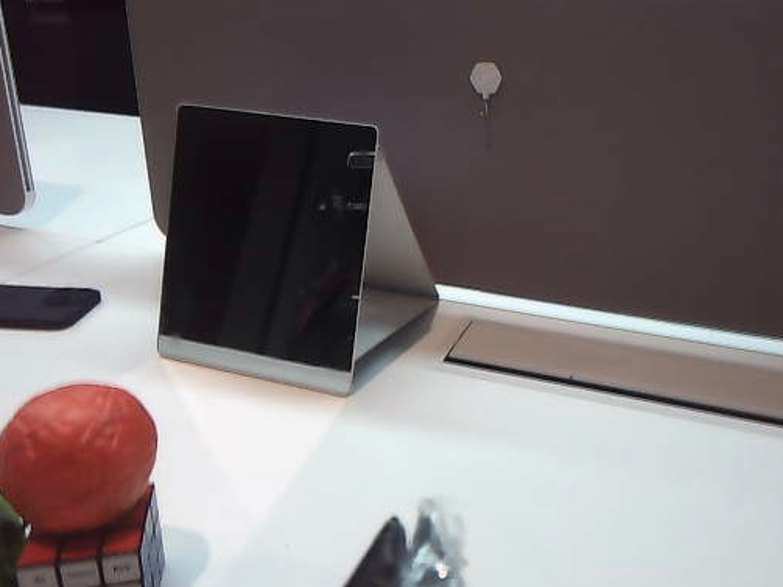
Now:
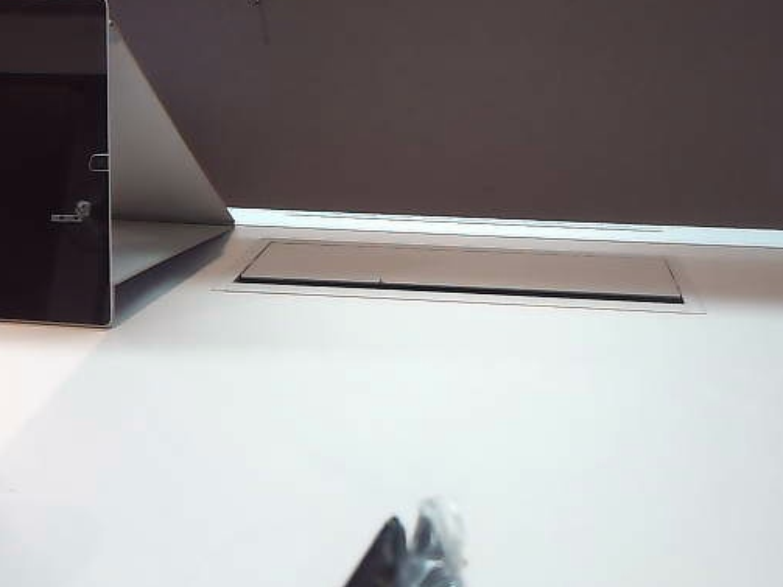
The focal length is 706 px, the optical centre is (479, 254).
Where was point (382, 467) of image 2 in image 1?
[581, 577]
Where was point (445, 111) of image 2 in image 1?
[643, 221]
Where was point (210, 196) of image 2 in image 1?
[426, 276]
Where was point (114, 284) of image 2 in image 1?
[355, 358]
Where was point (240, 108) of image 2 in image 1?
[459, 202]
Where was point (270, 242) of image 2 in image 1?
[470, 321]
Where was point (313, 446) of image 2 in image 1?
[521, 543]
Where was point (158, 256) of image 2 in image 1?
[386, 331]
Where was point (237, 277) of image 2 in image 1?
[445, 357]
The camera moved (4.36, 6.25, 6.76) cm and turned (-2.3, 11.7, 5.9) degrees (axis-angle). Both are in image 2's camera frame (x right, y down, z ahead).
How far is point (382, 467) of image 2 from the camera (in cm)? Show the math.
Same point in image 1: (581, 577)
Lens distortion: small
With the camera's turn undone = (581, 577) rotated by (2.3, -11.7, -5.9) degrees = (466, 535)
Parallax in x = 466 - 382 = 84 px
Pixels from centre = 466 - 479 = -13 px
Depth = (focal length * move right - pixels from centre * move ahead) / parallax = (706 * 4.36 - (-13) * 6.76) / 84 = (3078.16 - (-87.88)) / 84 = 3166.04 / 84 = 37.7 cm
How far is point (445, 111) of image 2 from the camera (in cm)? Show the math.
Same point in image 1: (643, 221)
Lens distortion: small
With the camera's turn undone = (643, 221) rotated by (2.3, -11.7, -5.9) degrees = (491, 185)
Parallax in y = 185 - 111 = 74 px
Pixels from centre = 185 - 254 = -69 px
Depth = (focal length * move down - pixels from centre * move ahead) / parallax = (706 * 6.25 - (-69) * 6.76) / 74 = (4412.5 - (-466.44)) / 74 = 4878.94 / 74 = 65.9 cm
